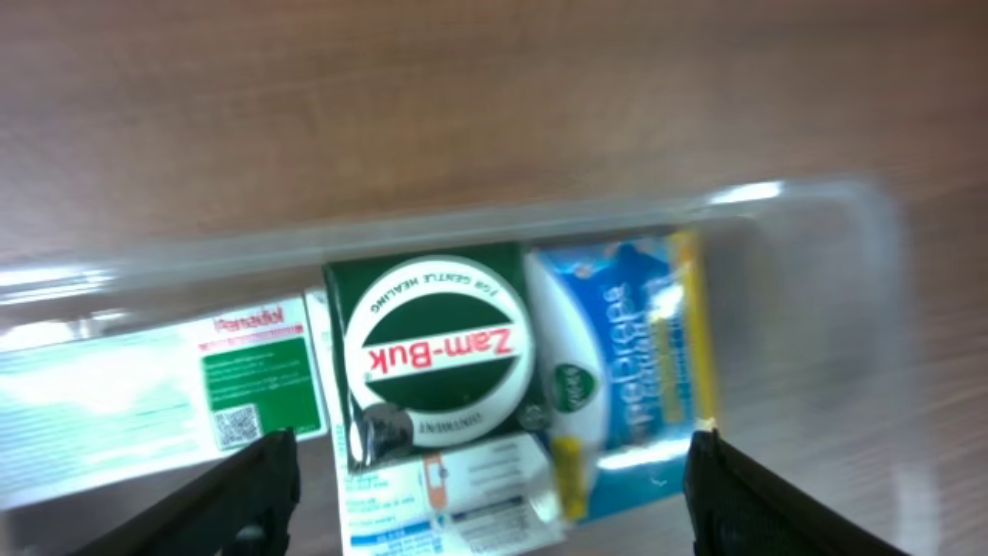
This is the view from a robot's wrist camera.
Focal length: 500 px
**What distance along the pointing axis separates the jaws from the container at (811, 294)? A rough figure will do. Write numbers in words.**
One hundred seventy-three millimetres.

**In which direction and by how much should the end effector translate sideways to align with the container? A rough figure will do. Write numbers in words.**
One hundred seventy-four millimetres to the right.

